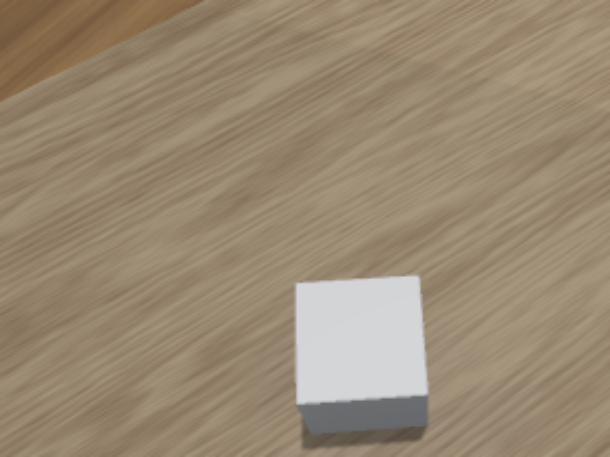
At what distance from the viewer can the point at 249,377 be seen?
233 millimetres

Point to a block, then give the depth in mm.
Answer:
(360,353), 200 mm

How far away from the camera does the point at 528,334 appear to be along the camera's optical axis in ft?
0.75

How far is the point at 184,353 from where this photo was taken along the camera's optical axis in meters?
0.24

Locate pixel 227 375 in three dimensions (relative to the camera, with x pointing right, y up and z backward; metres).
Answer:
(-0.020, -0.040, -0.234)

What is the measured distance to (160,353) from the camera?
23.9cm

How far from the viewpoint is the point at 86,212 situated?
26.2cm

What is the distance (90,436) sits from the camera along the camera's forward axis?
0.23m

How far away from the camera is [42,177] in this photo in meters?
0.27

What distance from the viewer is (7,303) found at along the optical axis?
0.826 ft
